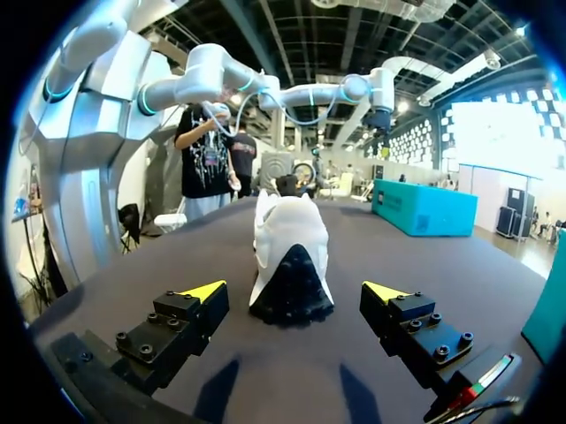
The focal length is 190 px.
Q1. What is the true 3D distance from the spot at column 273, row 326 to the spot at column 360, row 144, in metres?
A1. 7.430

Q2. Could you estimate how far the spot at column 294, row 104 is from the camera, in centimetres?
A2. 74.1

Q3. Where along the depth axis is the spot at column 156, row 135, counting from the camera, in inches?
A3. 83.8

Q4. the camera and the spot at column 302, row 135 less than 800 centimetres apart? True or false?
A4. true

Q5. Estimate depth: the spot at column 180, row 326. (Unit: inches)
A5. 2.3

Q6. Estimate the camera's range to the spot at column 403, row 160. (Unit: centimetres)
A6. 604.1

